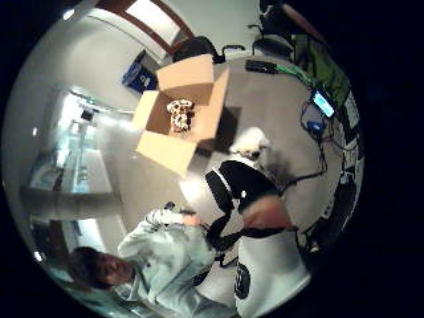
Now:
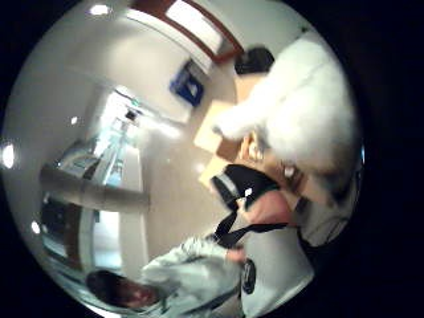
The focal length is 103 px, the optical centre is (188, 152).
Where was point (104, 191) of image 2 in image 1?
[74, 199]
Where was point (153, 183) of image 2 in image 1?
[120, 181]
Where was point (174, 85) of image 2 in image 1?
[127, 78]
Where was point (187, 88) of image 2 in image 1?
[140, 79]
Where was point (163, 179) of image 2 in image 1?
[128, 174]
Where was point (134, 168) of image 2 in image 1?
[99, 170]
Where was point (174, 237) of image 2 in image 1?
hidden
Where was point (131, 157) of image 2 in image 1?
[94, 159]
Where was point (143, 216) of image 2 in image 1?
[118, 217]
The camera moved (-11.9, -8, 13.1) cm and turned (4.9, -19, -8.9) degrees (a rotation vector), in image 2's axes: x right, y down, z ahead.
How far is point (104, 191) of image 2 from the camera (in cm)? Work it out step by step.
Same point in image 1: (74, 199)
Lens distortion: too large to triangulate
Depth: about 177.3 cm
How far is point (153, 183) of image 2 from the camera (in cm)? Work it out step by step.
Same point in image 1: (120, 181)
Lens distortion: too large to triangulate
Depth: about 259.4 cm
